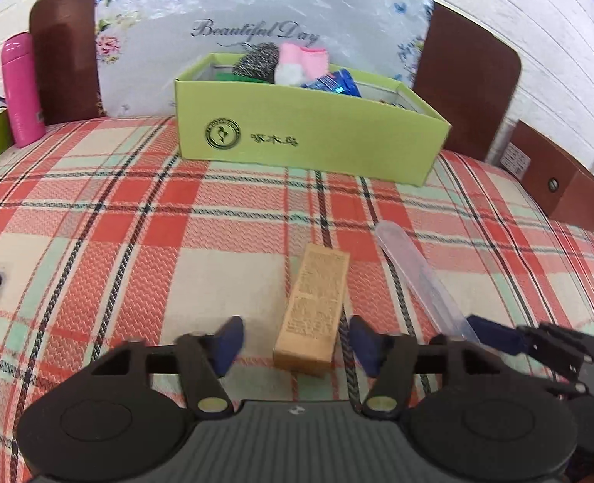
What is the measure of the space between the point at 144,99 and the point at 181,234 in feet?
0.980

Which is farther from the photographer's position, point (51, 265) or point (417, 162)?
point (417, 162)

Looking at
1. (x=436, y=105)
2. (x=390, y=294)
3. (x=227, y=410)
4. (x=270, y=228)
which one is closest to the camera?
(x=227, y=410)

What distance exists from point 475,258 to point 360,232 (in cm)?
13.0

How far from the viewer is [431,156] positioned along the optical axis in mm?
284

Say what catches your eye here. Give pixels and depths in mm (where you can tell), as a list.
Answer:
- pink sock (304, 64): 325 mm
- clear tube (420, 284)
- gold box (314, 311): 153 mm
- green box (312, 141): 272 mm

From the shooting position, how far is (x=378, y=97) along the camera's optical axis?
0.376m

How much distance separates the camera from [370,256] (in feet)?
0.740

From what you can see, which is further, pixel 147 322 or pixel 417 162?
pixel 417 162

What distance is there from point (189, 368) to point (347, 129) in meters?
0.251

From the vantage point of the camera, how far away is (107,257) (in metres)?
0.181

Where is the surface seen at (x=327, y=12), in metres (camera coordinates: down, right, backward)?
(-0.309, 0.041, -0.293)

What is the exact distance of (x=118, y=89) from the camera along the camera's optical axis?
13.15 inches

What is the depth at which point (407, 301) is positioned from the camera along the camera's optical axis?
19.9cm

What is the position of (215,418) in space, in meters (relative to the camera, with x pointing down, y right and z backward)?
(0.040, -0.019, -0.055)

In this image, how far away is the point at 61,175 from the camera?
235mm

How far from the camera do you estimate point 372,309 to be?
0.621 ft

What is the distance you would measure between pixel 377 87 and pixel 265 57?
0.167 m
